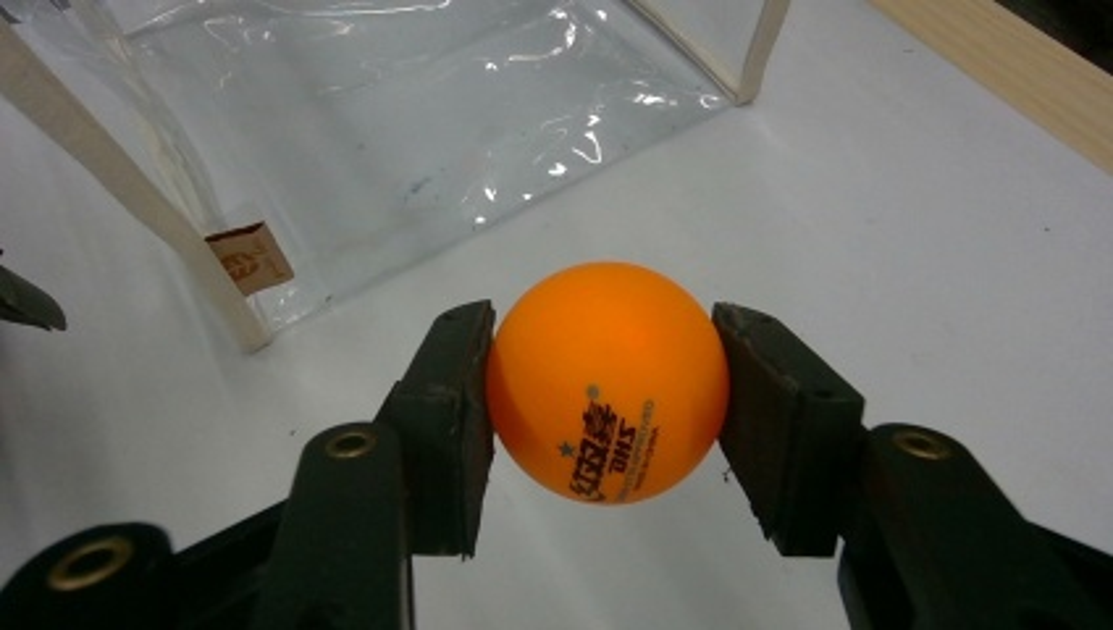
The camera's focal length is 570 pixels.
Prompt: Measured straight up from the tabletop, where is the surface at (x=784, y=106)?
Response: 0.0 cm

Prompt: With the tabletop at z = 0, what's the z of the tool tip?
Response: 9.4 cm

